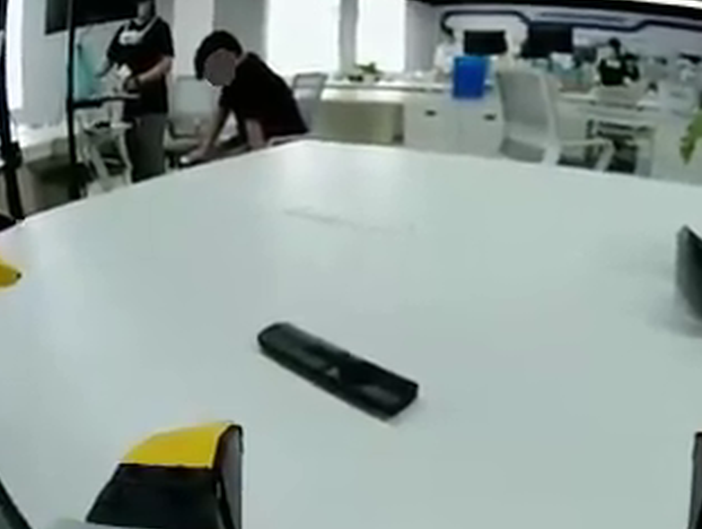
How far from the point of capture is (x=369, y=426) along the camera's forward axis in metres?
0.32

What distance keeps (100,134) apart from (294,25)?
3476 mm

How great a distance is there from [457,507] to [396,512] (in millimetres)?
34

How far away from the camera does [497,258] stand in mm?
561

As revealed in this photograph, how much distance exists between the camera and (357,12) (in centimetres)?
496.3

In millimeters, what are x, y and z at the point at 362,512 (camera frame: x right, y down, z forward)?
(-1, 142, 249)

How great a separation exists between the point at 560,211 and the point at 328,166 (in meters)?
0.55

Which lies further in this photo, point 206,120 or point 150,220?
point 206,120

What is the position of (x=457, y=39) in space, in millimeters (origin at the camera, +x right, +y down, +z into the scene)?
(1152, -2589, 4955)

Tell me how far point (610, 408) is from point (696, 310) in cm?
16.4

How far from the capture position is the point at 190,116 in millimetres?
3004

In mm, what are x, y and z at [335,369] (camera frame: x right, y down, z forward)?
(-14, 79, 357)

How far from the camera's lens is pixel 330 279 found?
533 mm

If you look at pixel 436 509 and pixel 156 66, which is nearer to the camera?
pixel 436 509

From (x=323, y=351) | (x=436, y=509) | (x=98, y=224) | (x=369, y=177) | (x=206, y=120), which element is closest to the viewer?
(x=436, y=509)

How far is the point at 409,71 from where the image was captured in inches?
207.64

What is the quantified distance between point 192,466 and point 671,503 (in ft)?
0.87

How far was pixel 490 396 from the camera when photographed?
0.33m

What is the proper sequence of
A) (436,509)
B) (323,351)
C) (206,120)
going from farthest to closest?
(206,120) → (323,351) → (436,509)

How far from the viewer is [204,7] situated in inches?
138.77

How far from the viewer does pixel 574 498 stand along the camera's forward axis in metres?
0.23

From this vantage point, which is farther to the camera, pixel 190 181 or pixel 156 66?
pixel 156 66

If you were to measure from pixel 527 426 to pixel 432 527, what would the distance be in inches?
4.23
